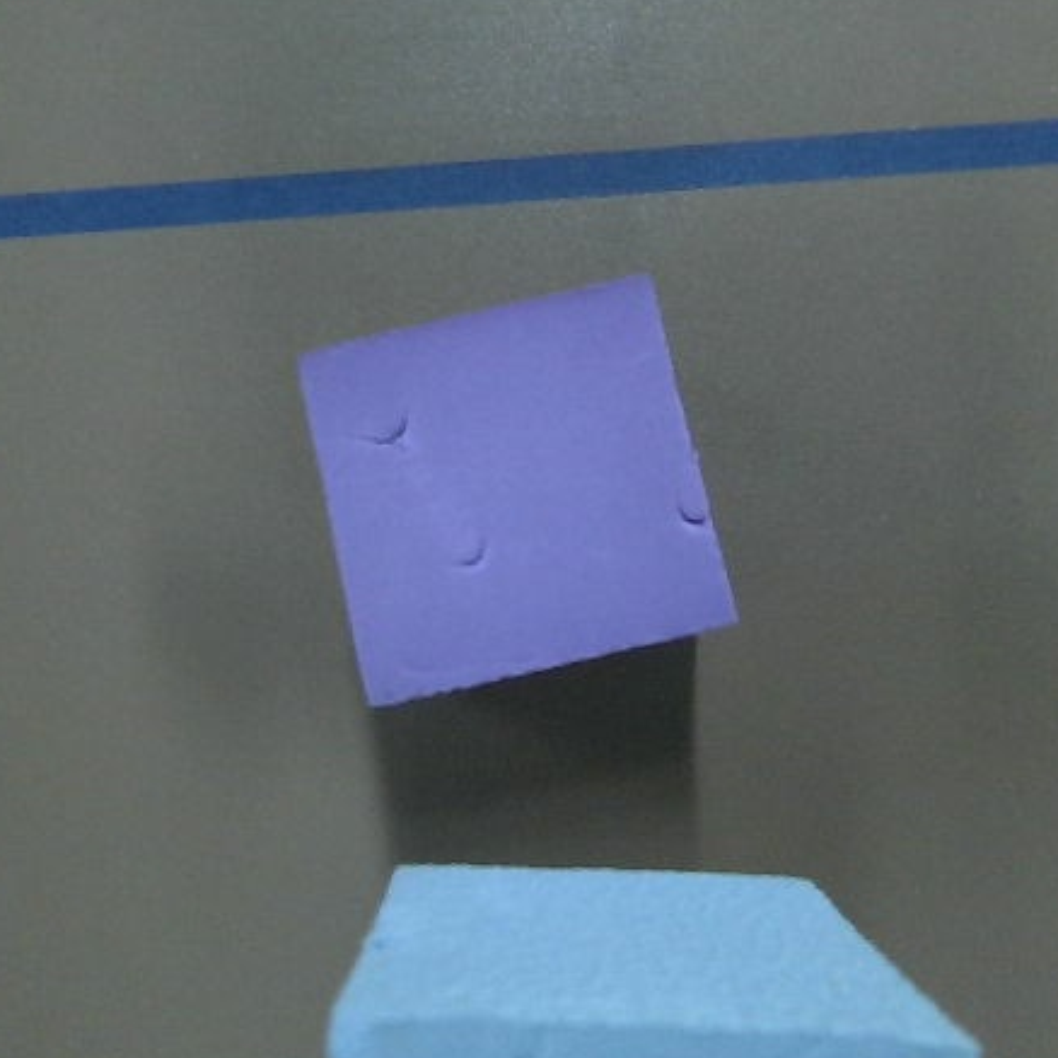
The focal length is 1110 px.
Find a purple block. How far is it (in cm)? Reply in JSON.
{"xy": [518, 506], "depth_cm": 18.2}
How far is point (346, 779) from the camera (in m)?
0.239
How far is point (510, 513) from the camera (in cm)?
18.2
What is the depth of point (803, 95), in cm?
24.7
